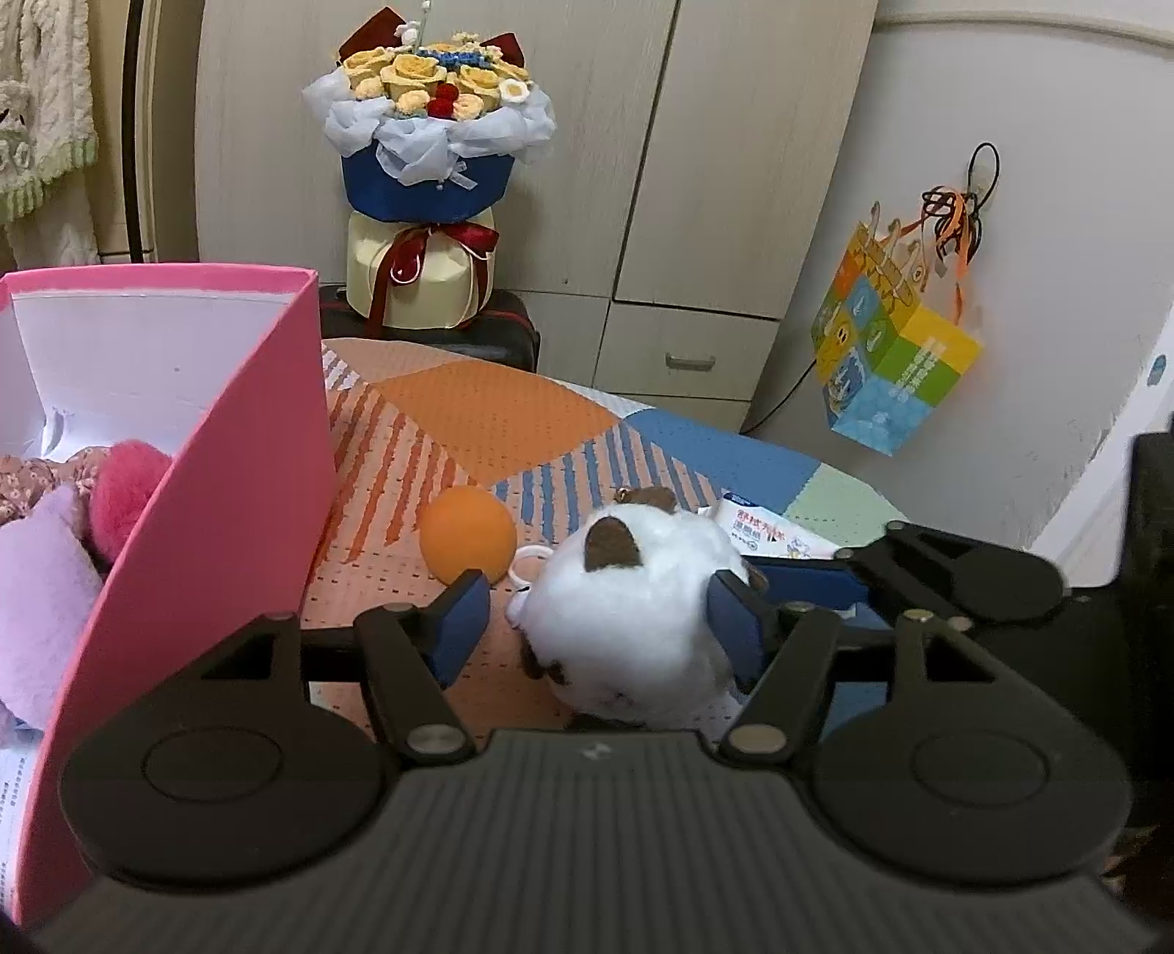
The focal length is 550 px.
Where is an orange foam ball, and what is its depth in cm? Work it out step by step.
Position in the image: (467, 528)
Opposite edges: (419, 536), (516, 532)
Size in the image = sqrt((516 - 419)**2 + (536 - 532)**2) = 97 px
True size ~ 4.0 cm
Depth = focal length * true size / size in the image = 550 * 4.0 / 97 = 22.7 cm
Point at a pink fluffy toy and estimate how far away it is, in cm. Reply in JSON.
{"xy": [132, 472], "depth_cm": 15.3}
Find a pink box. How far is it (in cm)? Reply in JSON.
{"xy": [202, 362], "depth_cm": 18.7}
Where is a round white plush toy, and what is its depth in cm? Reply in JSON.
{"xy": [621, 641], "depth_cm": 14.8}
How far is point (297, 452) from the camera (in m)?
0.180
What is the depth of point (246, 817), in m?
0.041
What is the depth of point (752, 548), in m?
0.245
